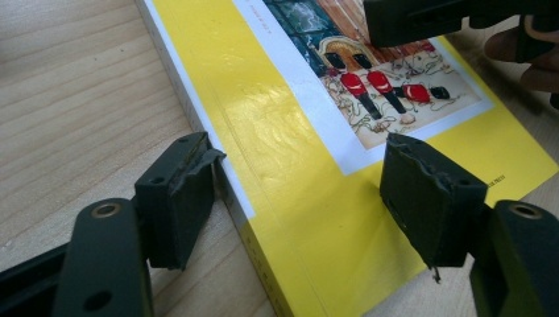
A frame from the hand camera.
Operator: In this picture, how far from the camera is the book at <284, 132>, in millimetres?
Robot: About 109 millimetres.
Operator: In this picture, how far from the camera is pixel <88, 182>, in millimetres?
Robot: About 97 millimetres.
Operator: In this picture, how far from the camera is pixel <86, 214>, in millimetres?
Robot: About 61 millimetres.
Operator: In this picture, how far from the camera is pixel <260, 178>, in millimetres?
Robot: About 98 millimetres.
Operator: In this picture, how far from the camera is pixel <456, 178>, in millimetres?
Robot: About 70 millimetres.
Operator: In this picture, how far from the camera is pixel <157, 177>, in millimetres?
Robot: About 67 millimetres.
